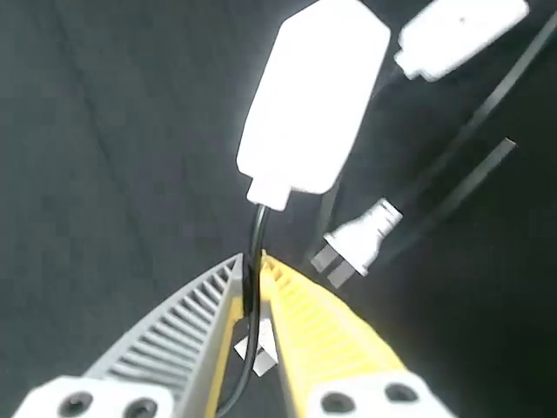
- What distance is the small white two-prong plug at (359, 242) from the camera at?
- 0.213 m
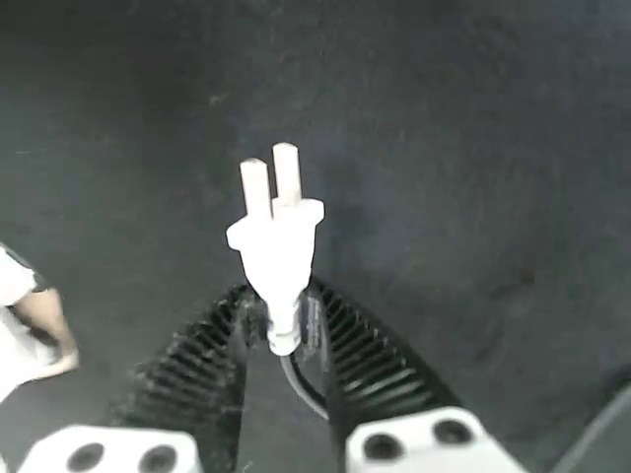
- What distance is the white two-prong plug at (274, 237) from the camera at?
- 0.111 m
